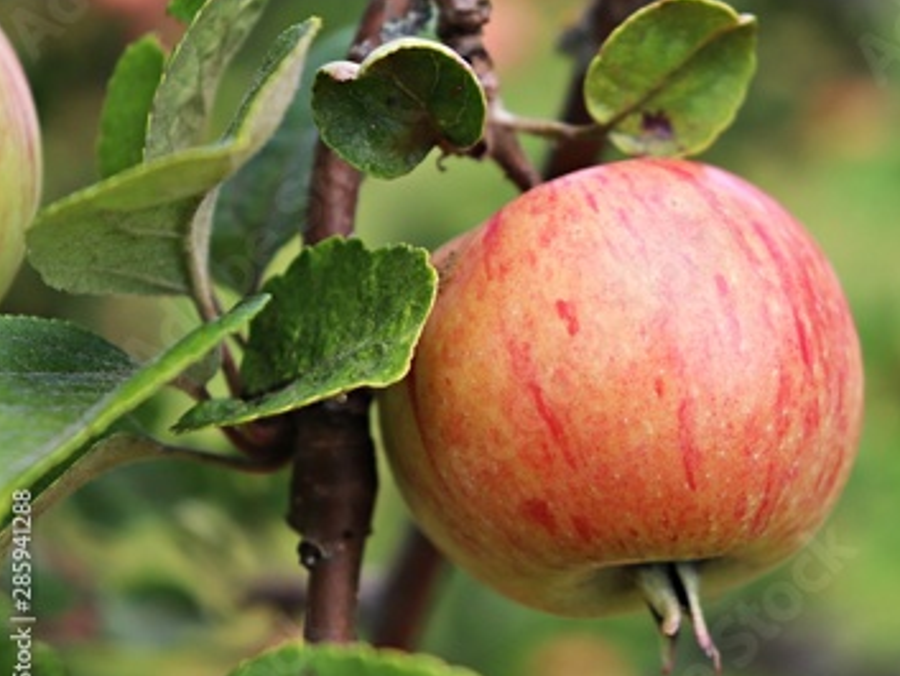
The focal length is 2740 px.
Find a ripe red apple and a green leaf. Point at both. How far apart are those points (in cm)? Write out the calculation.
Ripe red apple: at (631, 391), depth ≈ 40.2 cm
Green leaf: at (161, 197), depth ≈ 36.9 cm
Gap across the image ≈ 6.8 cm
Depth gap = 40.2 - 36.9 = 3.3 cm
Total distance = sqrt(gap across the image^2 + depth gap^2) = sqrt(6.8^2 + 3.3^2) = 7.6 cm
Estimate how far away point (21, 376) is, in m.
0.379
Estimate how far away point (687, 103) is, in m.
0.436
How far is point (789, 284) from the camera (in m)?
0.421
